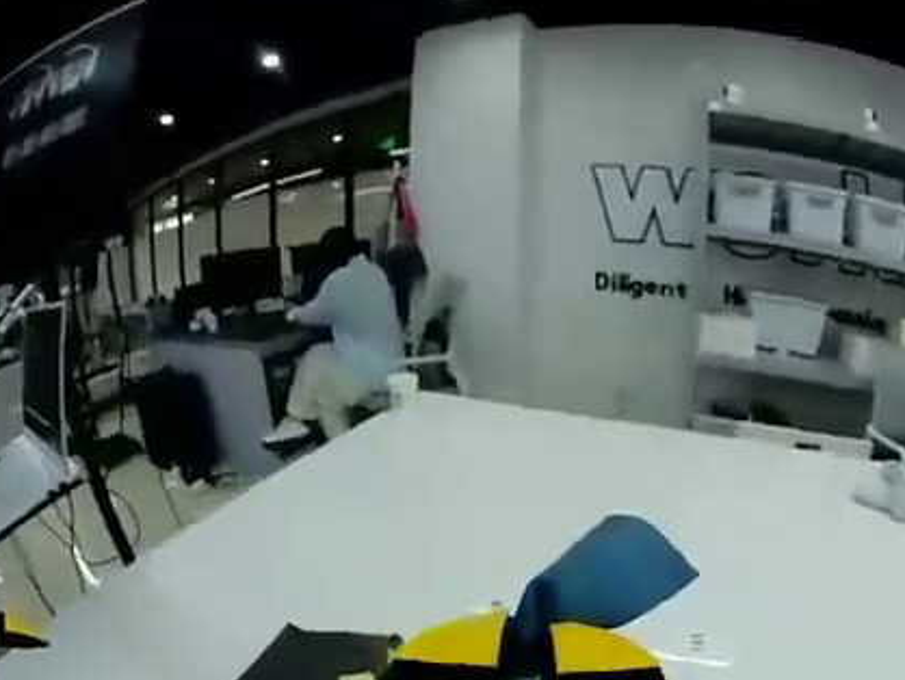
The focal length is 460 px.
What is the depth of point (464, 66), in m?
2.096
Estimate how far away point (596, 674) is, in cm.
8.1
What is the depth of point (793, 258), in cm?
206.6
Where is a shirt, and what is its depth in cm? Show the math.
Pixel: (353, 304)
Edges: (336, 350), (390, 290)
Apparent size = √((390 - 336)² + (350 - 290)²) = 81 px
Real size ≈ 38.6 cm
Depth = focal length · real size / apparent size = 460 · 38.6 / 81 = 219.2 cm
